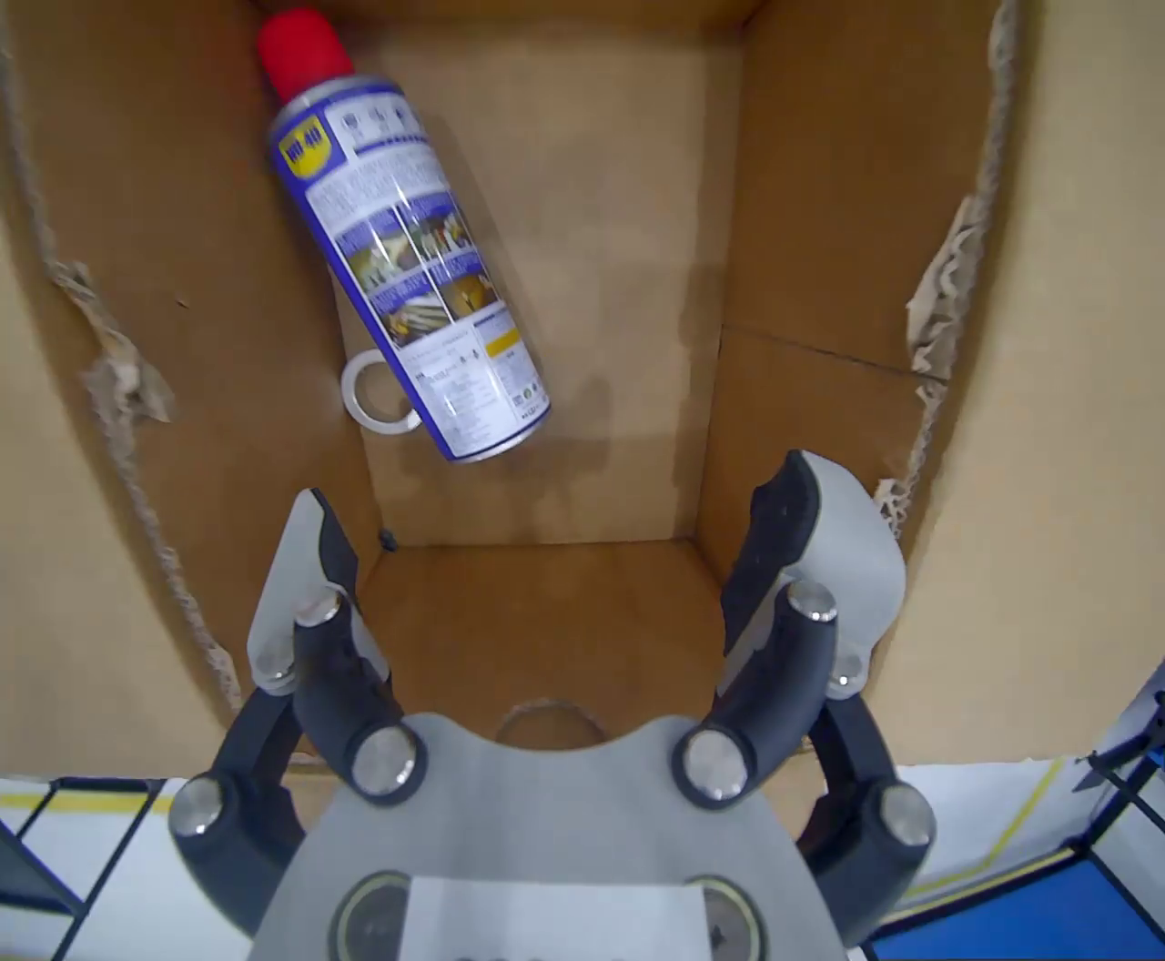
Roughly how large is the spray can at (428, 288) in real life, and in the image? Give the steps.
Actual size: about 20.1 cm
Opposite edges: (274, 16), (516, 444)
Apparent size = sqrt((516 - 274)^2 + (444 - 16)^2) = 492 px
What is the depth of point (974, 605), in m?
0.13
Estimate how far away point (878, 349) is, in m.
0.14
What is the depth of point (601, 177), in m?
0.22
